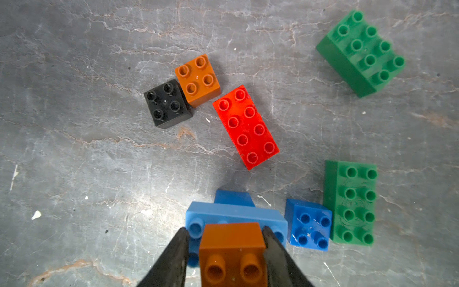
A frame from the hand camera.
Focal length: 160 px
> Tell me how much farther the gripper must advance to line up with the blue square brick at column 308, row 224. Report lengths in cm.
3.0 cm
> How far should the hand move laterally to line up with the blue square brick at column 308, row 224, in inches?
right 2.8 in
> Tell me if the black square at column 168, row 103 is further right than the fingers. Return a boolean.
false
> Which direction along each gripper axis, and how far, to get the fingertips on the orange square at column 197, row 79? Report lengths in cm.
left 2.5 cm, up 7.1 cm, forward 8.7 cm
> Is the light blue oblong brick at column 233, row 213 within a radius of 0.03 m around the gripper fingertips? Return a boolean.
true
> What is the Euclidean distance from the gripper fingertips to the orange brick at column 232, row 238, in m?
0.015 m
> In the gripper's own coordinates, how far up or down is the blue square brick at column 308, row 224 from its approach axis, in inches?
down 1.2 in
